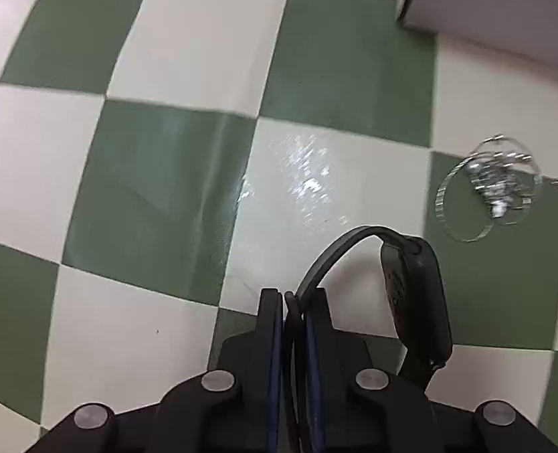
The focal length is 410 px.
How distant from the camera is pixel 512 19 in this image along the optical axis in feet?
0.487

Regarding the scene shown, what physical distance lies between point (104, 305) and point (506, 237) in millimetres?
179

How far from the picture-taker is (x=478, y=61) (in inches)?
6.85

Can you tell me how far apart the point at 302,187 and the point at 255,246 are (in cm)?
3.1

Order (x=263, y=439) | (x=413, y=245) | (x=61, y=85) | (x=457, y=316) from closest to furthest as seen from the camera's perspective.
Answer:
(x=263, y=439) < (x=413, y=245) < (x=457, y=316) < (x=61, y=85)

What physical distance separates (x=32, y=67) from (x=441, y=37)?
0.216 metres

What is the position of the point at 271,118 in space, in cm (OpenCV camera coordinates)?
(-0.3, -4.7, 17.3)

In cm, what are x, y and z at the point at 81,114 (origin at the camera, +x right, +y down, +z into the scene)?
(-9.6, -5.3, 17.7)

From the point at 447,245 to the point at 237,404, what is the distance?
12.0 centimetres

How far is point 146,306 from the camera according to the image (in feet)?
0.541

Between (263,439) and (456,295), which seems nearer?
(263,439)

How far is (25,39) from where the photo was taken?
0.608 ft

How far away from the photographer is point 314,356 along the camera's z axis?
0.087 meters

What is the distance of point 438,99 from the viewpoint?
17.2cm

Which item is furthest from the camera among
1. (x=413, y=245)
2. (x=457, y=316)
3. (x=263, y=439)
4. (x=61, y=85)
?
(x=61, y=85)

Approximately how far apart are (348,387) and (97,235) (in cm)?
13.4

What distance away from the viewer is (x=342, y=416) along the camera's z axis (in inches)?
2.87

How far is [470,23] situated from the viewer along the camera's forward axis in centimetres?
16.1

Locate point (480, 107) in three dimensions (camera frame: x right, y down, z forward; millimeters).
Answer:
(95, -55, 171)

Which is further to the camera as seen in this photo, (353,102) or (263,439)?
(353,102)

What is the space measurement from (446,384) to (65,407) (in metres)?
0.170

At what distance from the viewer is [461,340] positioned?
0.158m

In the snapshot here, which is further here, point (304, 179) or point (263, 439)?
point (304, 179)
